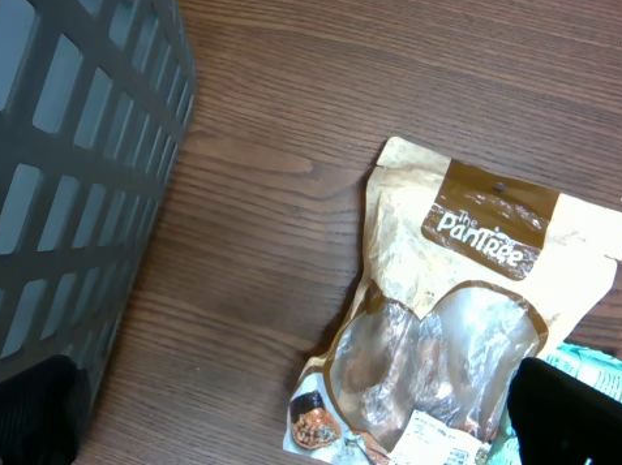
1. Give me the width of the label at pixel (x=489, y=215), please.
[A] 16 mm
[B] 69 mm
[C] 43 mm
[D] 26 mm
[B] 69 mm
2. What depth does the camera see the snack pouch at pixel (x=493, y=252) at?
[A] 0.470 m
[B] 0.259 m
[B] 0.259 m
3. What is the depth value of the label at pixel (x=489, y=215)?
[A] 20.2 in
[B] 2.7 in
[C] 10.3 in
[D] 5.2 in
[C] 10.3 in
